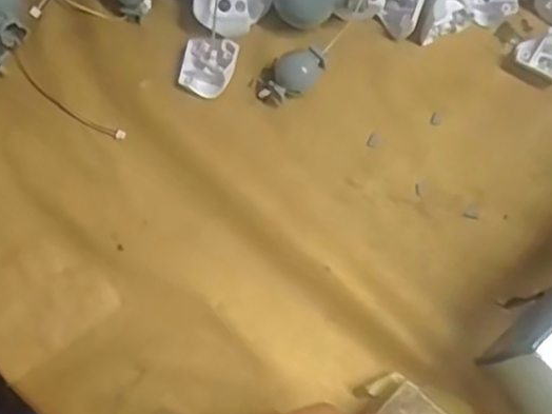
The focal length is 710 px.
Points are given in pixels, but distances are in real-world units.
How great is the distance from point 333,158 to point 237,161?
2.17 inches

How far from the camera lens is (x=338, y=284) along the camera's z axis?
0.388 meters

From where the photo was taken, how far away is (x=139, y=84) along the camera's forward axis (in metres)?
0.421

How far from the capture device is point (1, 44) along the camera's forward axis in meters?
0.411

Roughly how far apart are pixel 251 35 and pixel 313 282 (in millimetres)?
158

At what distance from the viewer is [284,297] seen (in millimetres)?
384

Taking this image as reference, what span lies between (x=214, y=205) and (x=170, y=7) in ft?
0.430

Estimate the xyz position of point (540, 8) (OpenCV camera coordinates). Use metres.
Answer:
(0.163, -0.122, 0.451)

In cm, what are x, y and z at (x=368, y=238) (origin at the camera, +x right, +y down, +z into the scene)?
(5.1, 1.8, 39.8)

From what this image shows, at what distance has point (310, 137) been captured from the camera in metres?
0.417

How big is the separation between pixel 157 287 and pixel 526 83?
251mm

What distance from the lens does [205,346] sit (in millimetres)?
371

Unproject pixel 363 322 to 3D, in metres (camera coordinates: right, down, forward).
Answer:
(0.047, 0.062, 0.384)

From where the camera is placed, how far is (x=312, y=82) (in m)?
0.416

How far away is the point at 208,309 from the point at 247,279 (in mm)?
27

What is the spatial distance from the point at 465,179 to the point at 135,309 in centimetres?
20.1

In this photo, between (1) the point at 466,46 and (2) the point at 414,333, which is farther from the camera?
(1) the point at 466,46

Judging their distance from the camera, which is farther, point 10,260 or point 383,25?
point 383,25

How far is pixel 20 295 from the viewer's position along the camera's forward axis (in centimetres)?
38.1

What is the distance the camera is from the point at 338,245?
394mm

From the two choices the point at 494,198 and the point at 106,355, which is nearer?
the point at 106,355
